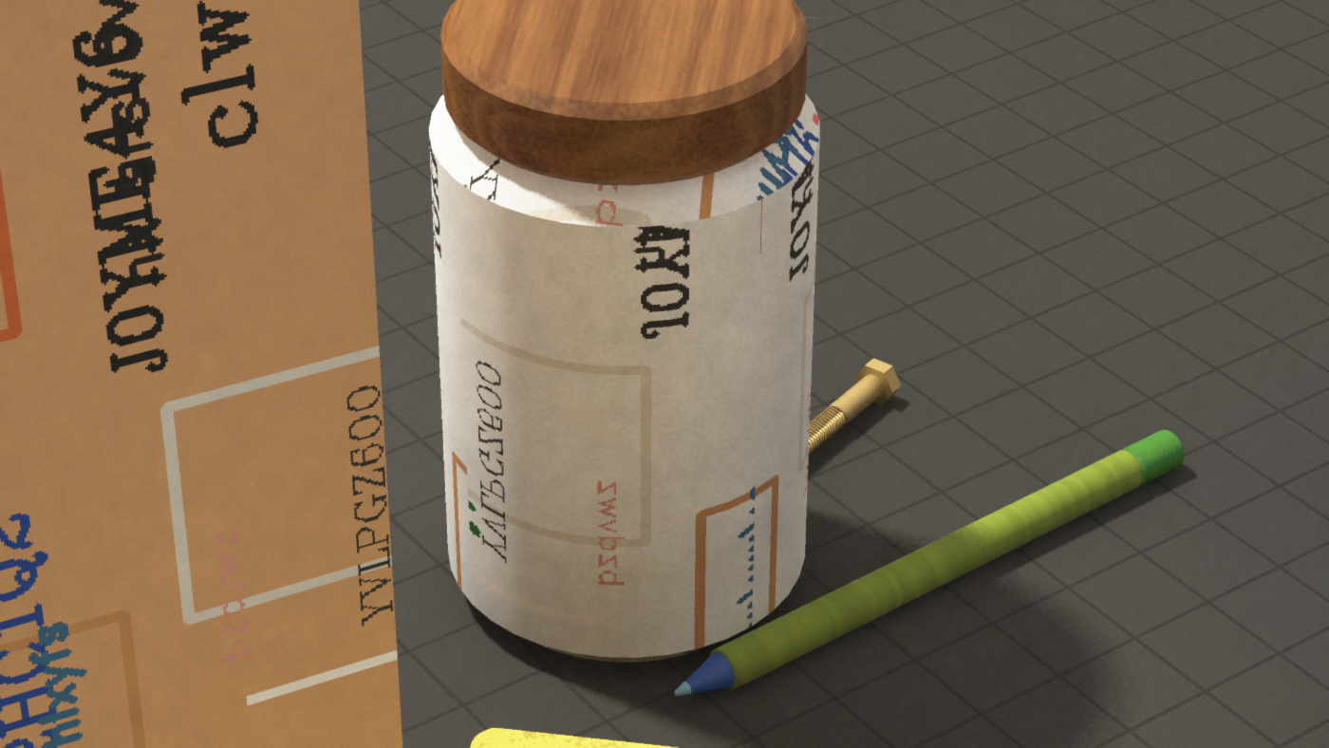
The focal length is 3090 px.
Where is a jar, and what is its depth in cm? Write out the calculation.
Position in the image: (625, 315)
Edges: (438, 331), (812, 331)
Size in pixels = 812 - 438 = 374 px
Actual size ≈ 6.4 cm
Depth = focal length · actual size / size in pixels = 3090 · 6.4 / 374 = 52.9 cm
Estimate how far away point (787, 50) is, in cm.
49.9
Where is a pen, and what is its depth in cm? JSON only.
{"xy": [933, 565], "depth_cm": 56.2}
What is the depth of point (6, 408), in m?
0.36
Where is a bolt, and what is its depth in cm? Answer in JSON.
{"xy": [854, 401], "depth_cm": 60.7}
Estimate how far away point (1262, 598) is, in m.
0.56
